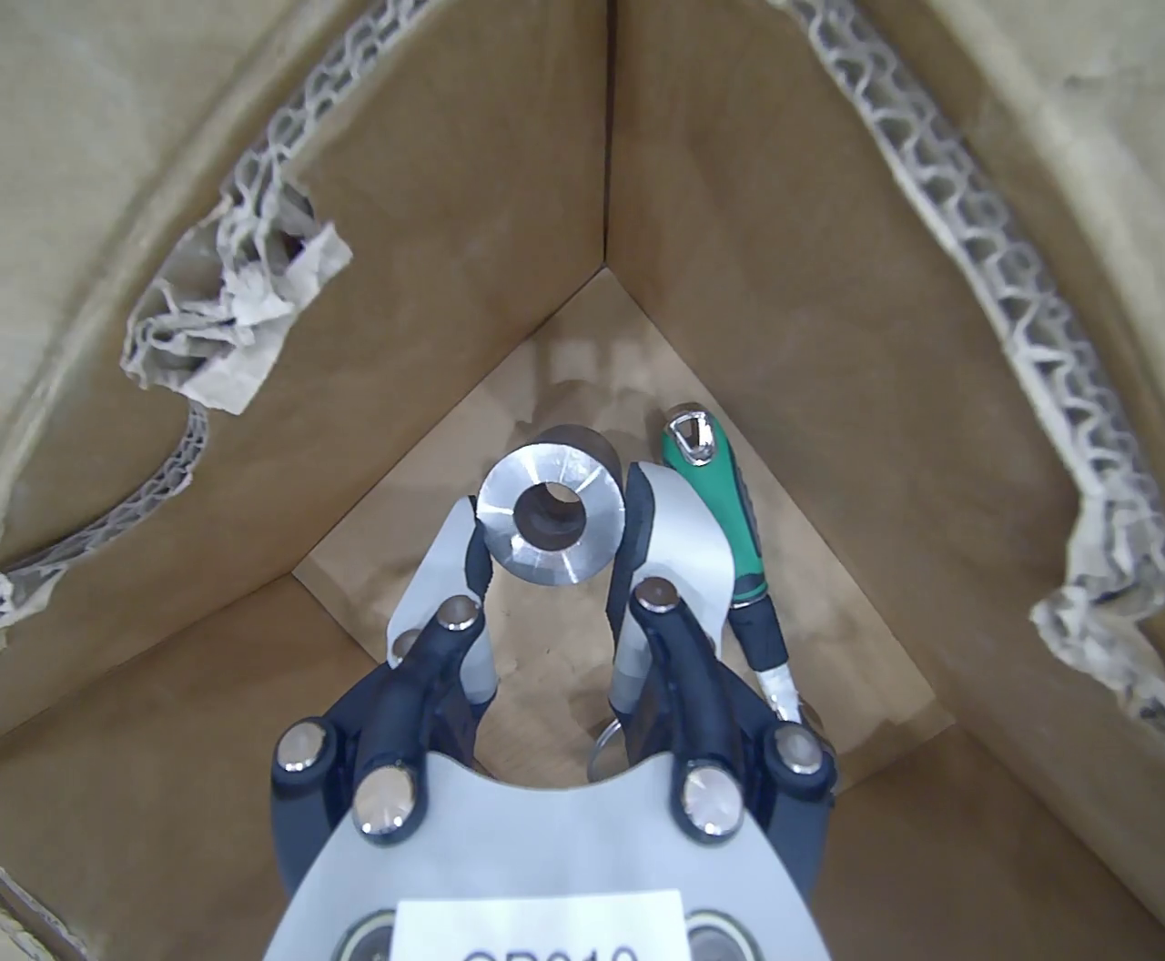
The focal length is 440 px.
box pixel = (774, 273)
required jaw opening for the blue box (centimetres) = not in frame
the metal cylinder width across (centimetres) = 3.7
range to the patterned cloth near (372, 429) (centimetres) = patterned cloth not found
